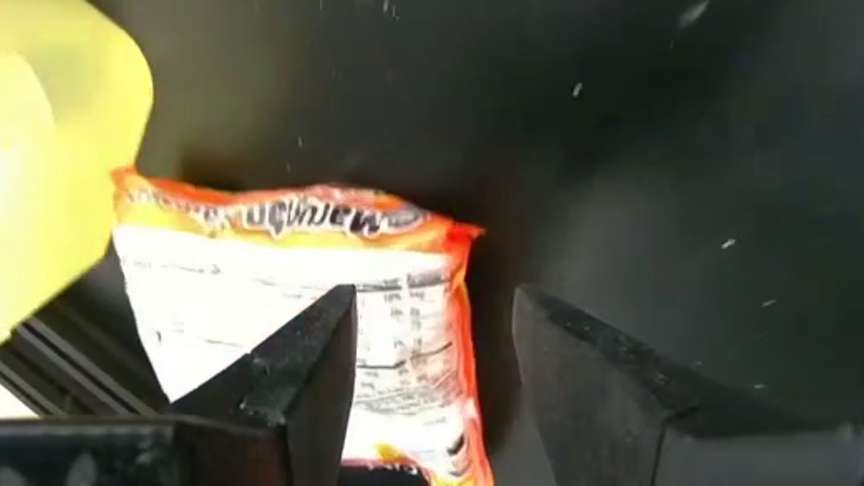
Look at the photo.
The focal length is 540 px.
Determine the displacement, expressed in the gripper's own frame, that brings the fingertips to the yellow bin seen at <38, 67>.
10.3 cm to the left; 4.4 cm up; 4.9 cm forward
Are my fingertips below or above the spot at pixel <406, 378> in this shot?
above
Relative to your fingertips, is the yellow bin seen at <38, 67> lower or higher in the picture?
higher
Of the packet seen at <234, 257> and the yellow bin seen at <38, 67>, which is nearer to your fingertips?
packet
